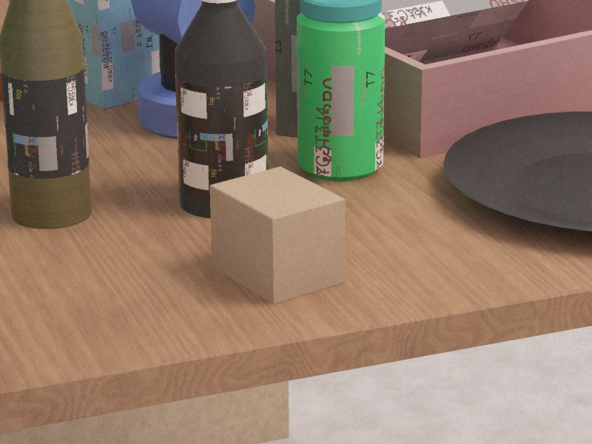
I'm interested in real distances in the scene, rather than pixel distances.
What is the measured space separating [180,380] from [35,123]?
259 mm

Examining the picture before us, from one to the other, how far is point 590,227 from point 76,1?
52.2cm

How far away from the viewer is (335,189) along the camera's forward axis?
4.684 feet

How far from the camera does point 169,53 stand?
60.12 inches

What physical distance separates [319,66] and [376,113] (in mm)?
61

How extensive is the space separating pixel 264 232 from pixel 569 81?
425mm

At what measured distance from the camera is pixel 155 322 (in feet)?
3.987

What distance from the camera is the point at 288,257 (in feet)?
4.042

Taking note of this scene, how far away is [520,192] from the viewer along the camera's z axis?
1410 mm

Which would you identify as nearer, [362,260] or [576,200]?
[362,260]

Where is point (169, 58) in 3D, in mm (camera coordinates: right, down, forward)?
(-104, -135, 1529)

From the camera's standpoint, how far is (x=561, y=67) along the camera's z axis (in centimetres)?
153.6

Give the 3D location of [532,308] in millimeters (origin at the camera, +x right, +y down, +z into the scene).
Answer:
(160, 58, 1248)

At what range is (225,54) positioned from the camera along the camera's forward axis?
132.9cm

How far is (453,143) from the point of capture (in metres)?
1.501

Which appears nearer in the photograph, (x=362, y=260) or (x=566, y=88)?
(x=362, y=260)
